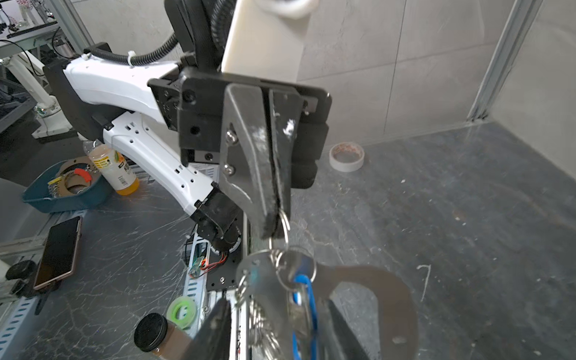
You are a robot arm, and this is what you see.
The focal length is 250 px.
the blue key at pixel x=305, y=328 depth estimate (centimeters) = 9.5
spatial distance the spot at pixel x=358, y=52 to the blue key at pixel x=305, y=328 (centimeters) = 67.2
the spot at pixel x=358, y=52 range from camera (centimeters) = 63.4
the spot at pixel x=317, y=334 depth from viewpoint (centimeters) = 9.1
the spot at pixel x=514, y=316 camera distance (centimeters) = 41.0
